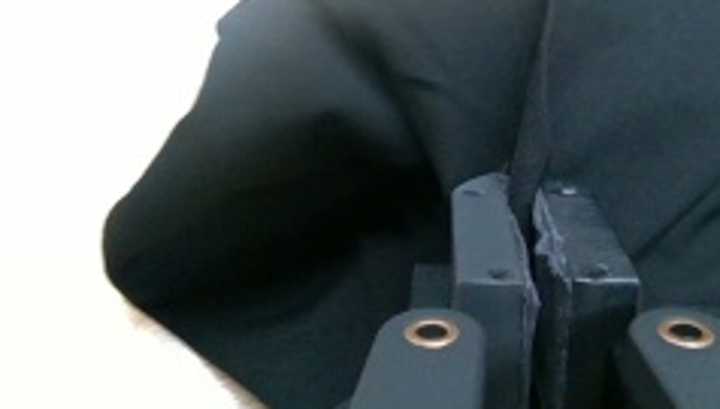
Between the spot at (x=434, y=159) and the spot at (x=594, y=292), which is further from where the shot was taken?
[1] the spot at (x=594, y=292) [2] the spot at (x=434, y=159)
[2]
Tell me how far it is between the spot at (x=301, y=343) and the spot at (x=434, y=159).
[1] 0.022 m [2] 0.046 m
[2]
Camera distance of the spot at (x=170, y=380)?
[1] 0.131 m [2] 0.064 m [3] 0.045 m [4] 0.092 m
[1]
